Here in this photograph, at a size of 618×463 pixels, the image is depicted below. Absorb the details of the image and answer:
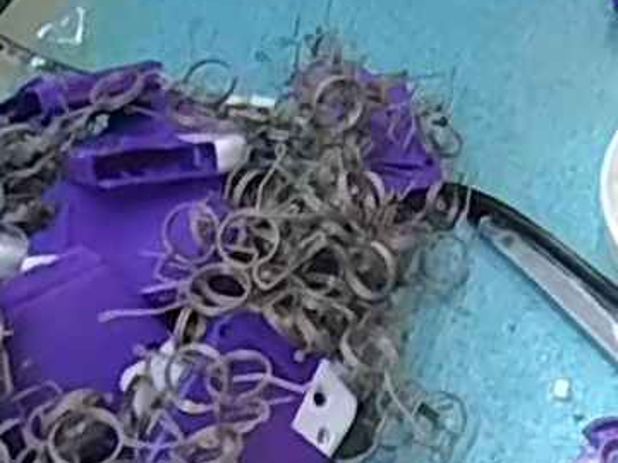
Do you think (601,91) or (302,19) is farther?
(302,19)

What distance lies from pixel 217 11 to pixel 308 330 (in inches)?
8.35

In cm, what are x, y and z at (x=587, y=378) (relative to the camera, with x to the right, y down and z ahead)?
(9.2, 4.9, 33.8)

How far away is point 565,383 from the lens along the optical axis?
339mm

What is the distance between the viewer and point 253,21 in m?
0.47

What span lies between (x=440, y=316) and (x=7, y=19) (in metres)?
0.27

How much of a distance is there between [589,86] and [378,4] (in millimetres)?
106

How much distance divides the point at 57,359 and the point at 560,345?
160 millimetres

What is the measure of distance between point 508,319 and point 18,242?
6.38 inches

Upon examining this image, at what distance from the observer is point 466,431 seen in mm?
339

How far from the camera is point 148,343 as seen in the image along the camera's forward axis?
309 millimetres

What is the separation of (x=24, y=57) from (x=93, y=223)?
0.15 m

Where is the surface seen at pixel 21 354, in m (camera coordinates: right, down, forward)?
(-0.080, 0.034, 0.308)

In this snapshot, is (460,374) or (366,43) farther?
(366,43)

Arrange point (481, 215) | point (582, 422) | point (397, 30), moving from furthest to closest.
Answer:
1. point (397, 30)
2. point (481, 215)
3. point (582, 422)

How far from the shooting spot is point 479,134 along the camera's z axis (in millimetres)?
409

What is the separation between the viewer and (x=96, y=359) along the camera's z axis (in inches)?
12.18

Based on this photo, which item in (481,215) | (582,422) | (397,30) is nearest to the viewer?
(582,422)

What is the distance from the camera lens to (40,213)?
35.4 cm

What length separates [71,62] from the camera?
0.47 meters

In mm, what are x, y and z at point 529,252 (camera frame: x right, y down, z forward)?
(78, 8, 364)

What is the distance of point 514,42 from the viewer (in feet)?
1.42

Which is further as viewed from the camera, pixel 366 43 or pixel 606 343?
pixel 366 43
